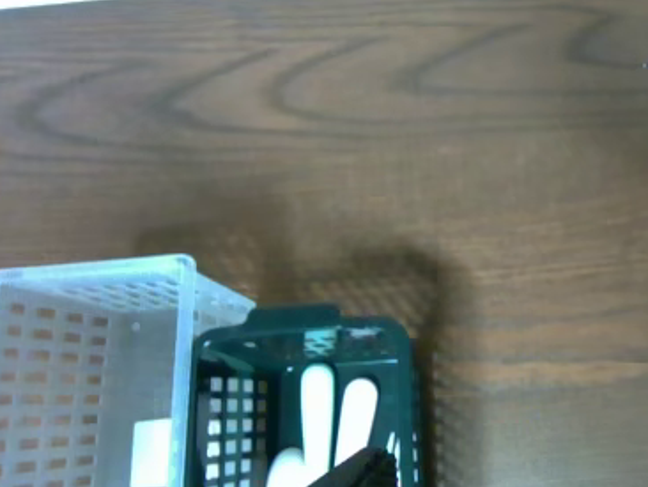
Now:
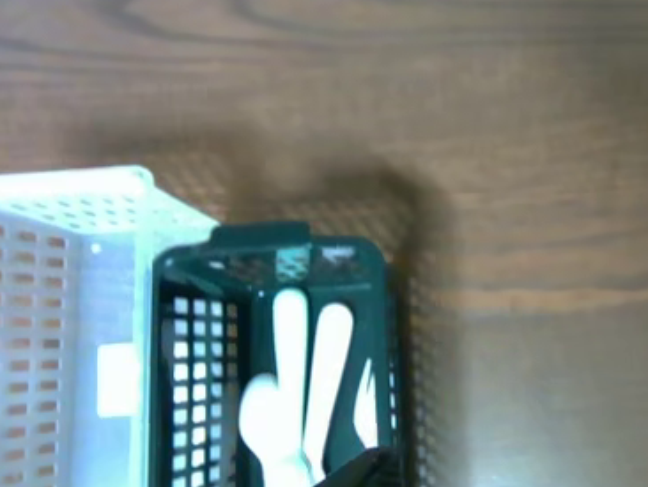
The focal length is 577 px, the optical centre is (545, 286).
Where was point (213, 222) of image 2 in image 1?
[250, 304]
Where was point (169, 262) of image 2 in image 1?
[206, 344]
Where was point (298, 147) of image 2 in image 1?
[327, 228]
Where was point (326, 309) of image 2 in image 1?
[352, 383]
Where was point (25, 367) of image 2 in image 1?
[65, 443]
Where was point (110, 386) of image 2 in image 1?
[144, 462]
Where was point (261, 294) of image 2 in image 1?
[290, 370]
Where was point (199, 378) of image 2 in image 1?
[230, 454]
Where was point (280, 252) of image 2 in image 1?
[310, 333]
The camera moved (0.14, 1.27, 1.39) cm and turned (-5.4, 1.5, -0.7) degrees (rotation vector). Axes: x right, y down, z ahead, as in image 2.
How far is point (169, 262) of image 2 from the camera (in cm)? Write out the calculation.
In image 1: (206, 344)
Lens distortion: small
Corrected for the turn = (206, 344) rotated by (5.4, -1.5, 0.7) degrees = (187, 286)
Disparity in y = 286 - 262 = 24 px
Pixels from centre = 286 - 286 = 0 px
Depth = (focal length * move down - pixels from centre * move ahead) / disparity = (577 * 1.27 - 0 * 1.39) / 24 = (732.79 - 0) / 24 = 732.79 / 24 = 30.5 cm
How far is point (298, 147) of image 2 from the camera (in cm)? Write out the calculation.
In image 1: (327, 228)
Lens distortion: small
Corrected for the turn = (327, 228) rotated by (5.4, -1.5, 0.7) degrees = (307, 169)
Disparity in y = 169 - 147 = 22 px
Pixels from centre = 169 - 286 = -117 px
Depth = (focal length * move down - pixels from centre * move ahead) / disparity = (577 * 1.27 - (-117) * 1.39) / 22 = (732.79 - (-162.63)) / 22 = 895.42 / 22 = 40.7 cm
